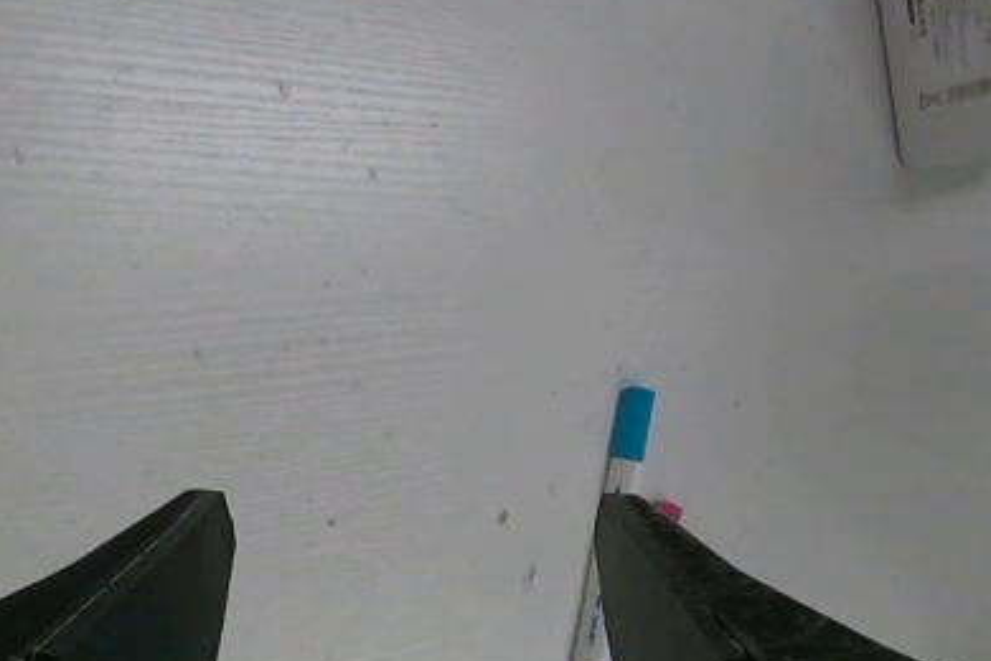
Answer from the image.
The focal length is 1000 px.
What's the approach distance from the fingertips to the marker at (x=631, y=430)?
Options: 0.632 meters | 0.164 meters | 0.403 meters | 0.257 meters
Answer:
0.164 meters
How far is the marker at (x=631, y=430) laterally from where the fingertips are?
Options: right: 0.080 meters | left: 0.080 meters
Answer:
right: 0.080 meters
